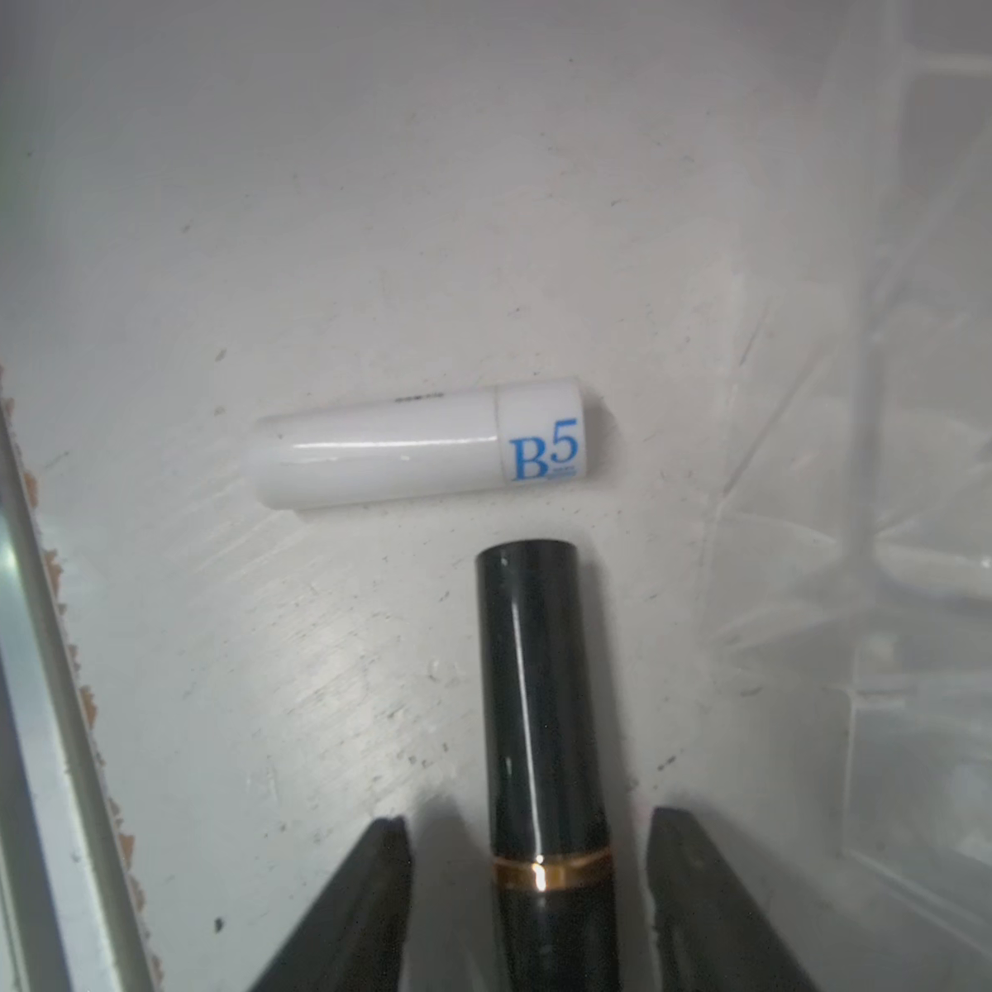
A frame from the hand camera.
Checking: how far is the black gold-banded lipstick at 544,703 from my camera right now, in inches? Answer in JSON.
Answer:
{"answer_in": 3.6}
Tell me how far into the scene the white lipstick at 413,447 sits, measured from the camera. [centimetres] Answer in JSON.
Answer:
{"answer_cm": 10.8}
